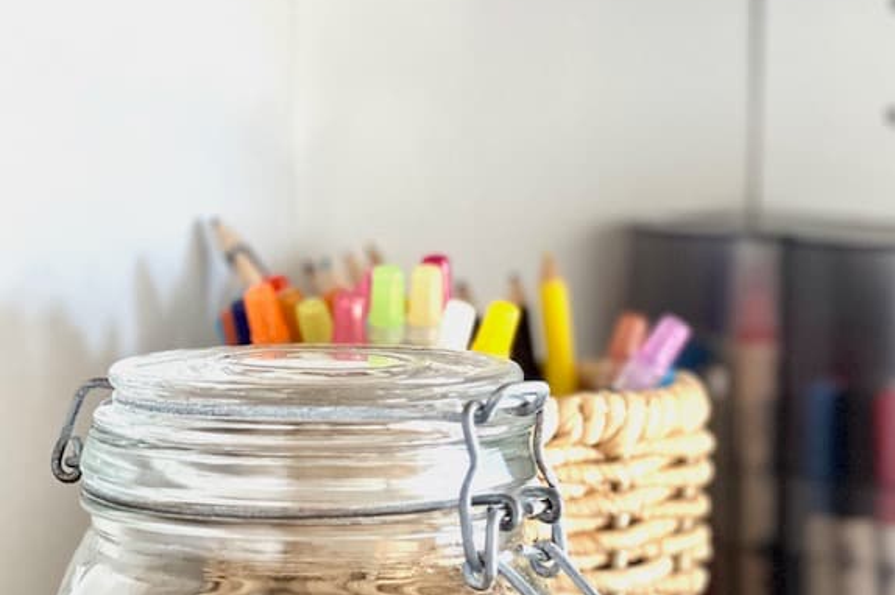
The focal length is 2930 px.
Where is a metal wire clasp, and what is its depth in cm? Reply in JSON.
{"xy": [543, 549], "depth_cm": 61.1}
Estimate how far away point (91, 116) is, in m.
0.704
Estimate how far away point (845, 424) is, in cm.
87.5
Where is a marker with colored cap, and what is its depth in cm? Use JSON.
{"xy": [755, 506], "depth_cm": 90.9}
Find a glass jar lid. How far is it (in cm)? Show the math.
Pixel: (306, 430)
Opposite edges: (86, 440), (530, 421)
Apparent size = sqrt((530 - 86)^2 + (440 - 421)^2) = 444 px
Physical size ≈ 9.0 cm
Distance from the camera = focal length * physical size / apparent size = 2930 * 9.0 / 444 = 59.4 cm
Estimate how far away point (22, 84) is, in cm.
68.6
